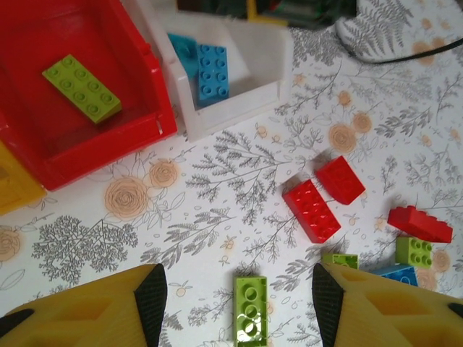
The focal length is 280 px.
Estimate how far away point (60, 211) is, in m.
0.253
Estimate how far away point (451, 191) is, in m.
0.383
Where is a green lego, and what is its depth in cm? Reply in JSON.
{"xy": [251, 330], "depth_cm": 26.8}
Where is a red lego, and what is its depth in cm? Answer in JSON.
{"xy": [312, 212], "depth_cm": 29.8}
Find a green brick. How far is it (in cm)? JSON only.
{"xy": [68, 75], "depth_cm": 25.5}
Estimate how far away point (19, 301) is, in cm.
23.2
